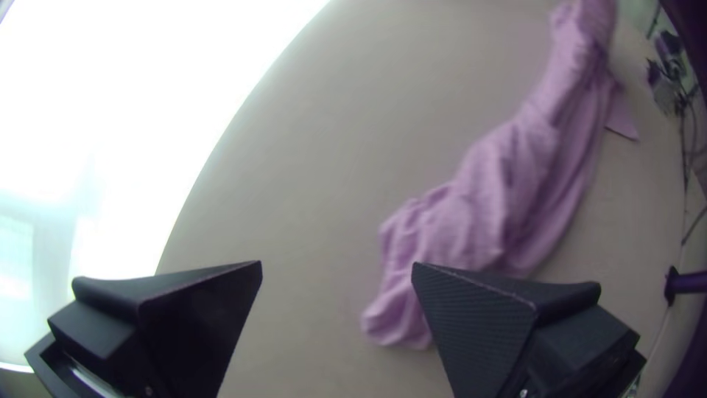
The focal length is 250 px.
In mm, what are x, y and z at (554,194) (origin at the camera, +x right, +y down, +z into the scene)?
(227, -9, 192)

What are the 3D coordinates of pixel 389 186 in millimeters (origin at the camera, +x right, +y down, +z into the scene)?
(56, -18, 257)

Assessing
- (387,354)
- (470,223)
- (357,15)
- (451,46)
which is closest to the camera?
(470,223)

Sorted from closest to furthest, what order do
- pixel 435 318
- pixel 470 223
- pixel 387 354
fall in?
pixel 435 318
pixel 470 223
pixel 387 354

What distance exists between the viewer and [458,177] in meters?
0.208

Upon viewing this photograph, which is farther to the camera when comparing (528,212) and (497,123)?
(497,123)

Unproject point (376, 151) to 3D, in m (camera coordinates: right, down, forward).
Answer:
(0.044, -0.057, 0.270)

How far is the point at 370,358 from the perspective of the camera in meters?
0.221

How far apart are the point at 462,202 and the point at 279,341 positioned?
0.241 m

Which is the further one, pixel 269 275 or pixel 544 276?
pixel 269 275

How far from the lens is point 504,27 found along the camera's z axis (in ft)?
0.808

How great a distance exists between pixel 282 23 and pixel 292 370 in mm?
565

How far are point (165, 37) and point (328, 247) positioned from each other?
433 mm

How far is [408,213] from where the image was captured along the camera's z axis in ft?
0.745

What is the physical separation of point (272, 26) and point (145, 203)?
43.6 centimetres

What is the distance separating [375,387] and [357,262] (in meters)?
0.137

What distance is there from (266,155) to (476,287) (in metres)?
0.304

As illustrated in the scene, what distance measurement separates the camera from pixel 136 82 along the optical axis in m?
0.292

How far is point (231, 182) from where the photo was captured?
0.332 metres

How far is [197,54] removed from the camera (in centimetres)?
35.7

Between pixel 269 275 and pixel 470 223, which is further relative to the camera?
pixel 269 275

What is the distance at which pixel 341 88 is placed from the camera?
0.307 meters

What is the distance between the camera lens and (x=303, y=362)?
241 millimetres
